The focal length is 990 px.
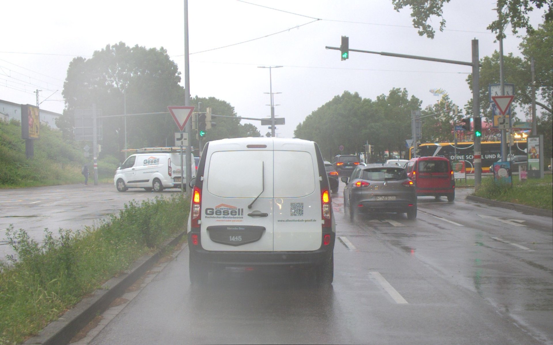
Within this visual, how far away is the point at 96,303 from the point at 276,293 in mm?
2302

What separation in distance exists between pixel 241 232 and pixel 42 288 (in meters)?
2.49

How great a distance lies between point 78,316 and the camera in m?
8.58

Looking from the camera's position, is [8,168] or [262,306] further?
[8,168]

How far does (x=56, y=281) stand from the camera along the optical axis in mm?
9382

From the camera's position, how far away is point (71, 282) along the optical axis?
9.28 m

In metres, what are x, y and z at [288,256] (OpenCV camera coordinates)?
(0.16, 0.97, 11.03)

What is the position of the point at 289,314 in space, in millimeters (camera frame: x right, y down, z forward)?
(159, 1608, 10995)

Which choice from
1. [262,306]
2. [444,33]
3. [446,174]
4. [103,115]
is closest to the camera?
[262,306]

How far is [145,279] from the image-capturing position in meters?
12.1

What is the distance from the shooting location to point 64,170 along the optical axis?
255 ft

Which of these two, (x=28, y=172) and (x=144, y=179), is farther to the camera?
(x=28, y=172)

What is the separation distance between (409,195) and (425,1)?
867 cm

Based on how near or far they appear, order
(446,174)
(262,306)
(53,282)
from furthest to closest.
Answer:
(446,174), (262,306), (53,282)

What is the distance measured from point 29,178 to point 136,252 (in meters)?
61.4

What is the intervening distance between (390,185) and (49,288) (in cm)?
1574

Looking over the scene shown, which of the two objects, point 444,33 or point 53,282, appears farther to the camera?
point 444,33

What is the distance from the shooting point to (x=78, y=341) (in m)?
8.13

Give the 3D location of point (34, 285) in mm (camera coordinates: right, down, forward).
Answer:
(-2292, 1110, 9434)

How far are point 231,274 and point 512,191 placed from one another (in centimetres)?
2370

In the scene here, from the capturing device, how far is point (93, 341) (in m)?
8.28

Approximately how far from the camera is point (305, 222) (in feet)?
36.3

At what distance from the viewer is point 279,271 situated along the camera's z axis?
1106 cm
